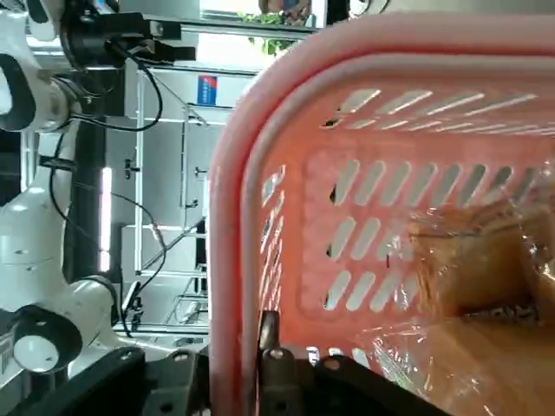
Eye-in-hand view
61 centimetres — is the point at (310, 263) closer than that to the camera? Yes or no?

Yes.

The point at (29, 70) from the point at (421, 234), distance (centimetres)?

approx 58.8 centimetres

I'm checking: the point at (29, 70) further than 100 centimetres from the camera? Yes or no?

No.

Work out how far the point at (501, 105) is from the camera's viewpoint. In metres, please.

0.130 metres or so.

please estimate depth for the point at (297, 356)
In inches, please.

Roughly 4.3 inches.

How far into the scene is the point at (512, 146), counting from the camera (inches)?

Somewhere near 9.7 inches.

